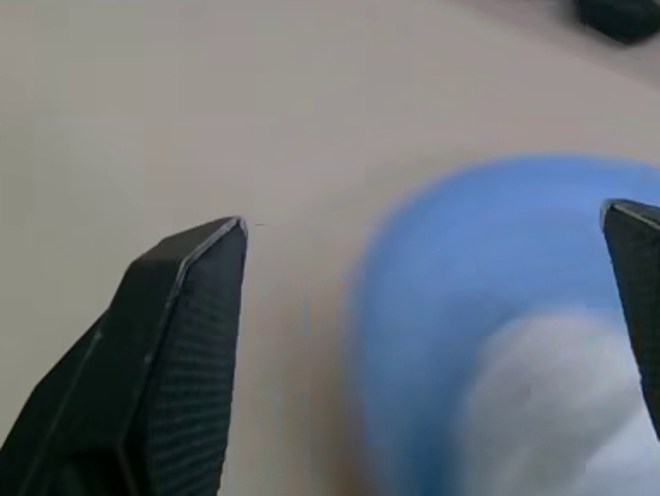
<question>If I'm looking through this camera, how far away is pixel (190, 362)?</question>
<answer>7.5 centimetres.</answer>
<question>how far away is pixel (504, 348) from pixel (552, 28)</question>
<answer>29.4 centimetres.</answer>
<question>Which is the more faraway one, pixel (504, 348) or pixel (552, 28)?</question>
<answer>Pixel (552, 28).</answer>
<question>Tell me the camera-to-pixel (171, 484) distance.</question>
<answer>6.9 centimetres.</answer>
